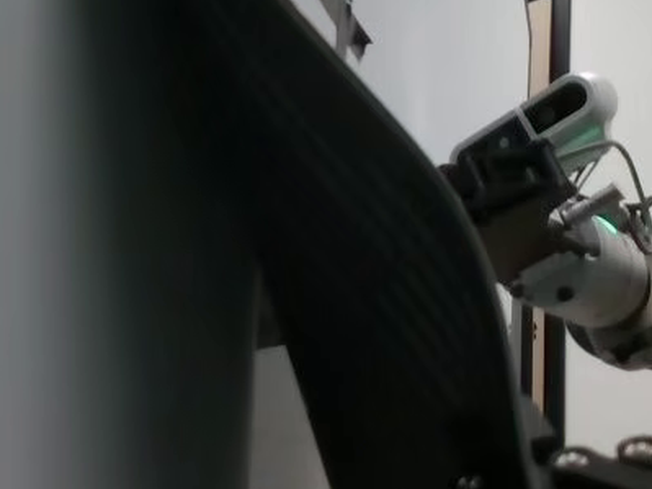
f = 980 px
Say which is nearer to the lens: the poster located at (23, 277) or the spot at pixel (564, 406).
poster located at (23, 277)

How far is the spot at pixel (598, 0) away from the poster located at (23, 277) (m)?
2.417

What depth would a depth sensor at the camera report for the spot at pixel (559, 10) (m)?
2.488

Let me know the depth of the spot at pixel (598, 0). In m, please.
2.416

